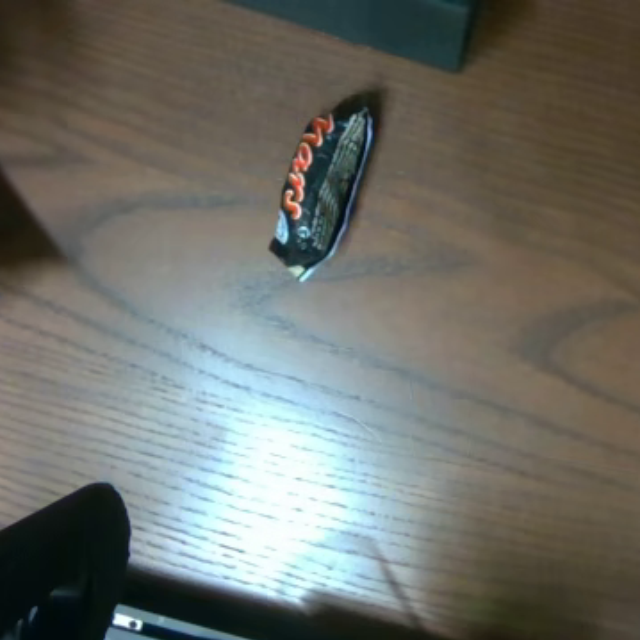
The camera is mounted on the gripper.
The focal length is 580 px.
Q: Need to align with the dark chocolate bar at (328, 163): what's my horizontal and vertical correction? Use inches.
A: 1.3 to the left, then 1.1 up
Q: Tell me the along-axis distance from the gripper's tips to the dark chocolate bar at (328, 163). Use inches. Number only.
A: 7.1
